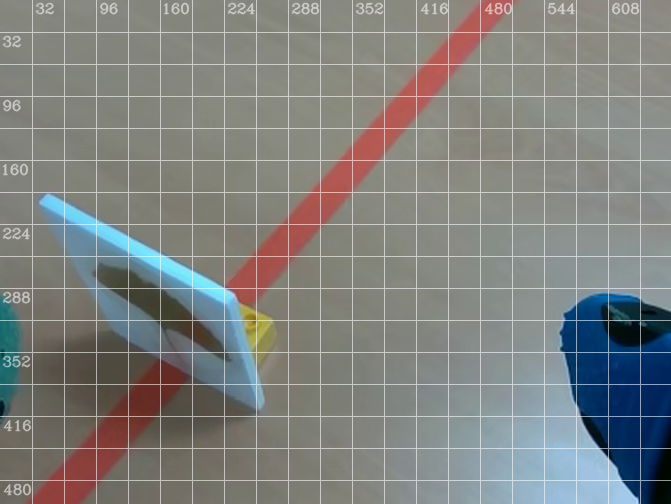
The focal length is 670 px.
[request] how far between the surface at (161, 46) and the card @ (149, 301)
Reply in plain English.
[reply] distance from the surface at (161, 46) to the card @ (149, 301) is roughly 24.9cm
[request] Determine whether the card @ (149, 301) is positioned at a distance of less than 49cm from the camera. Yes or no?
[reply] Yes.
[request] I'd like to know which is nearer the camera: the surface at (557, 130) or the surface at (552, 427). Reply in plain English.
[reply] Of the surface at (557, 130) and the surface at (552, 427), the lower depth value goes to the surface at (552, 427).
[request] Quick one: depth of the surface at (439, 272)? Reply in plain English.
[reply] The estimated depth of the surface at (439, 272) from the camera is 35.2cm.
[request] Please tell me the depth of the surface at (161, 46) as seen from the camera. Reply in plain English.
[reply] The distance between the lens and the surface at (161, 46) is 46.8cm.
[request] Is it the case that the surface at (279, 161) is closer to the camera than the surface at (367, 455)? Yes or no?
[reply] No.
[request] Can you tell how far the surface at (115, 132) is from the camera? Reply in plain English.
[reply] The photo places the surface at (115, 132) at a depth of 42.5cm.
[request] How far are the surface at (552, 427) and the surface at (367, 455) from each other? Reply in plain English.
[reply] In the real scene, the surface at (552, 427) and the surface at (367, 455) are separated by 8.6cm, point to point.
